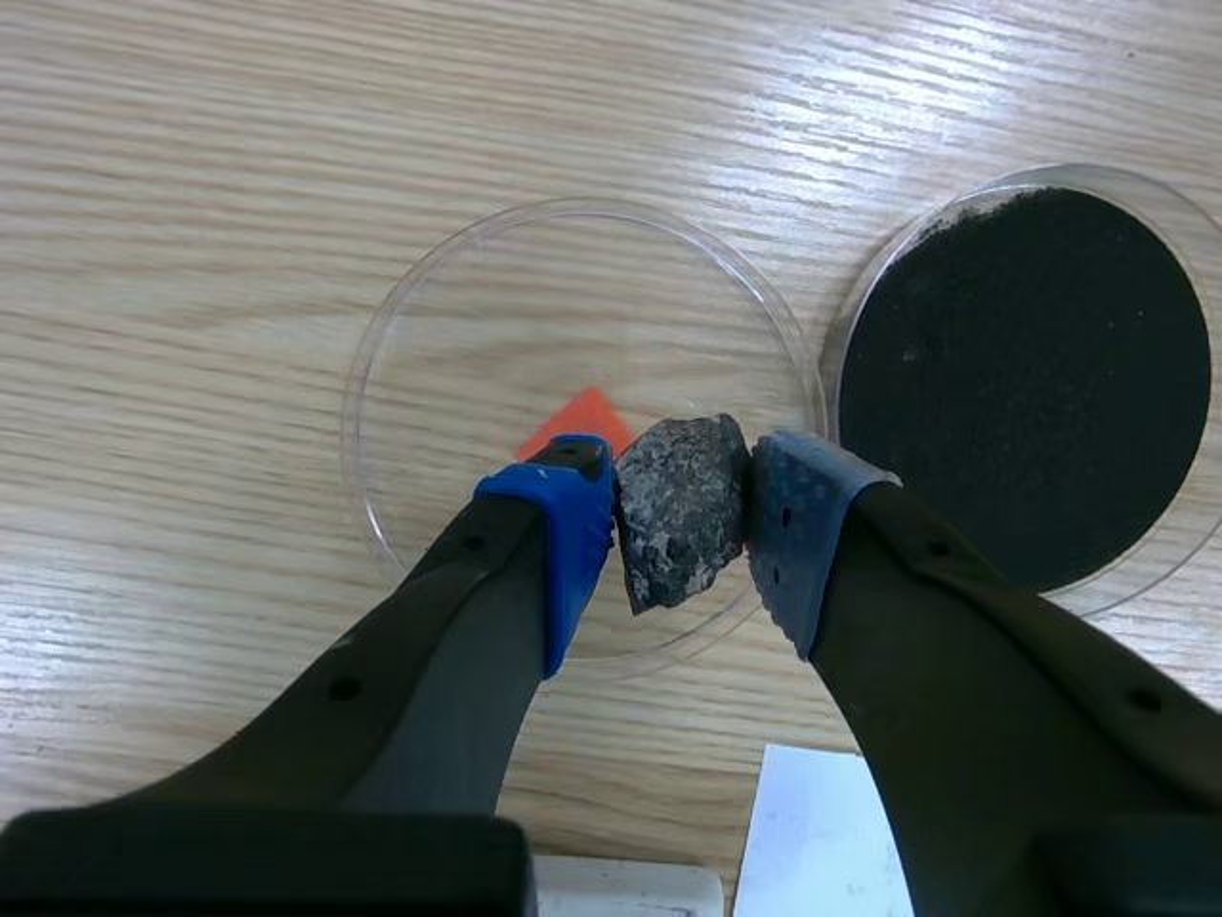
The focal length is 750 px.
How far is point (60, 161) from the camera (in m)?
0.14
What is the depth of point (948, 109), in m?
0.15
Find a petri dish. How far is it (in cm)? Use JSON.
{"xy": [548, 300], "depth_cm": 15.1}
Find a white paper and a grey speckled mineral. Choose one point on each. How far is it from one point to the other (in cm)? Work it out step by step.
White paper: pixel (821, 854), depth: about 17.3 cm
Grey speckled mineral: pixel (680, 514), depth: about 13.6 cm
Difference in the image plane: about 8.9 cm
Depth difference = 17.3 - 13.6 = 3.7 cm
Distance = sqrt(difference in the image plane^2 + depth difference^2) = sqrt(8.9^2 + 3.7^2) = 9.6 cm
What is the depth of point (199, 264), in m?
0.14
